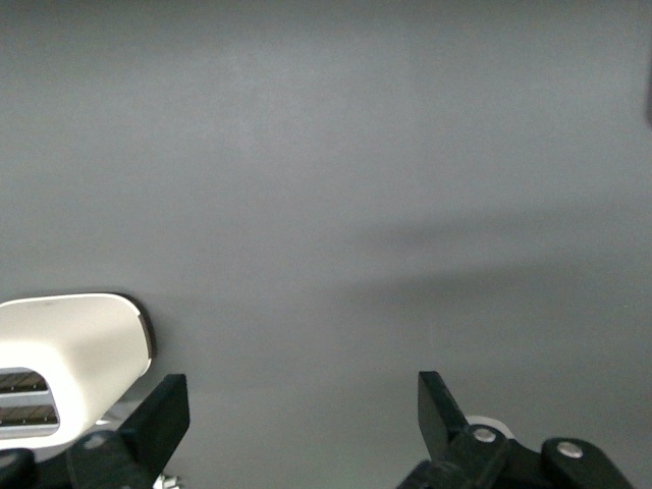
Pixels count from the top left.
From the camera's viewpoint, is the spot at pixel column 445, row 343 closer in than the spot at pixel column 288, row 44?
No
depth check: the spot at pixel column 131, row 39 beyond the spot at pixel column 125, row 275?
No
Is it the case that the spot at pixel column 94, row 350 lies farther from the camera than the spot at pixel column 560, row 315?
No
